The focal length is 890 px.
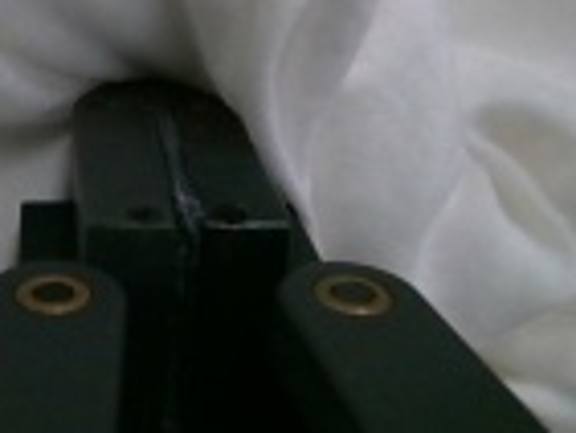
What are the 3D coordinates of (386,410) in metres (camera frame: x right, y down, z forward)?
(0.006, 0.013, 0.066)

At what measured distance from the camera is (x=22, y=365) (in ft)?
0.212

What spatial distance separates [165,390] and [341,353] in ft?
0.077

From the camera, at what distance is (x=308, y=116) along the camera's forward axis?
0.410 feet

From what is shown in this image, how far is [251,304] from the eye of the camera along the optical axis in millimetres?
88

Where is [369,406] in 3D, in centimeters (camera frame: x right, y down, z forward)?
(0.5, 1.3, 6.6)

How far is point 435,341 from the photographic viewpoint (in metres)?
0.075

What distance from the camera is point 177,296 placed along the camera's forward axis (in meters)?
0.085

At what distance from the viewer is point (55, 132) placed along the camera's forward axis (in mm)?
133

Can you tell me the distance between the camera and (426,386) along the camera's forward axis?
0.226ft

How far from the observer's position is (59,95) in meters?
0.129

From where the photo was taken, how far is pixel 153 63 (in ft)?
0.422

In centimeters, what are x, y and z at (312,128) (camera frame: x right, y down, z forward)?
(0.3, -1.2, 12.6)
